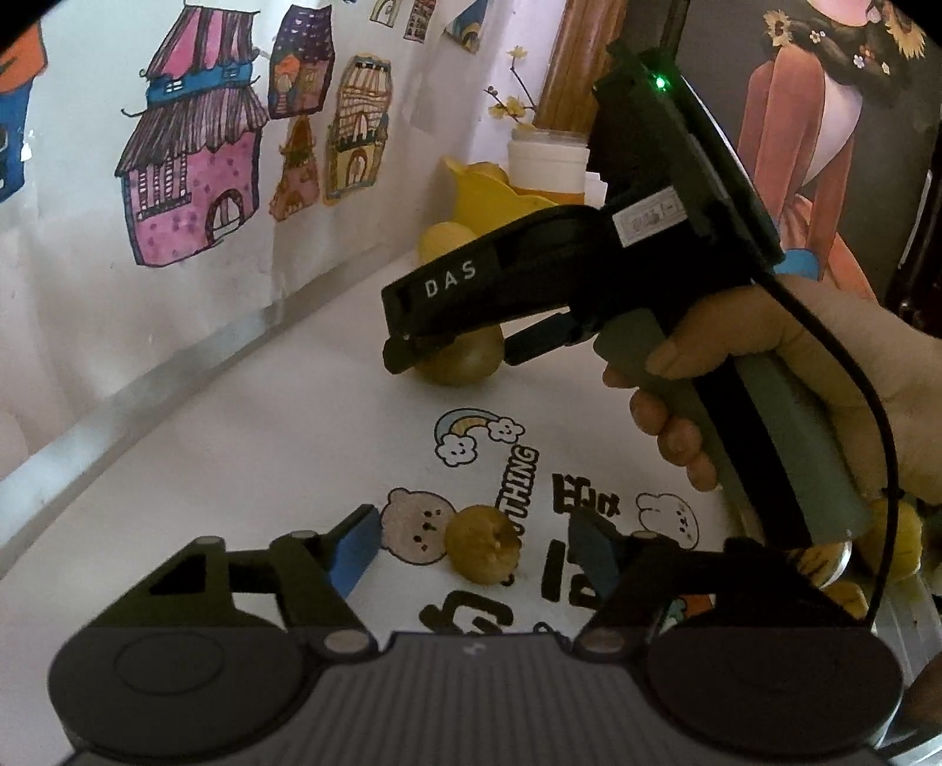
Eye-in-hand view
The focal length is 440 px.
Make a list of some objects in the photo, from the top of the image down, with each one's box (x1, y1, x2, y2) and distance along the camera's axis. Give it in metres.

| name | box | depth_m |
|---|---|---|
| yellow flower branch | [485, 45, 537, 124] | 0.396 |
| white plastic cup | [508, 128, 589, 204] | 0.368 |
| yellow bowl | [444, 157, 556, 237] | 0.377 |
| yellow round fruit | [467, 161, 509, 186] | 0.408 |
| yellow round fruit | [417, 221, 476, 265] | 0.365 |
| yellow round fruit | [416, 325, 504, 387] | 0.236 |
| small brown ball | [445, 506, 521, 586] | 0.147 |

